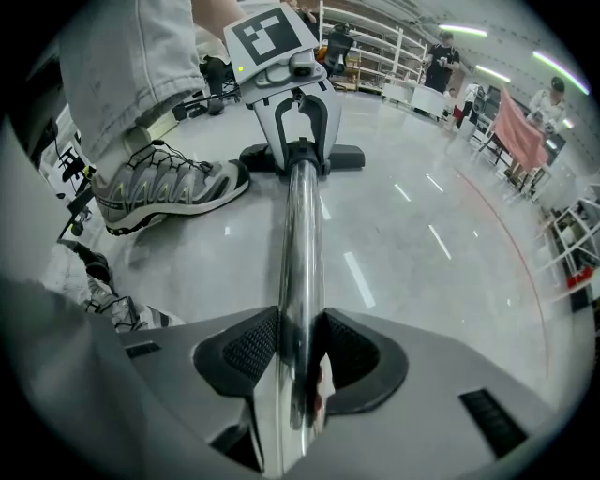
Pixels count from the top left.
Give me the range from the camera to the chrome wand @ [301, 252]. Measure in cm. Roughly 11 cm from the viewpoint.
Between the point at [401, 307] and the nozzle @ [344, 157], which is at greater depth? The nozzle @ [344, 157], it's more distant.
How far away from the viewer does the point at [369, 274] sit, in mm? 159 mm.
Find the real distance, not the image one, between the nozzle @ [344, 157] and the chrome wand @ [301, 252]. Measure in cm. About 23 cm, straight-line.
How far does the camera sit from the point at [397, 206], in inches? Close to 9 in.
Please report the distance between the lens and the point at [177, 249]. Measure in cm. The point at [177, 249] sits about 18 cm away.
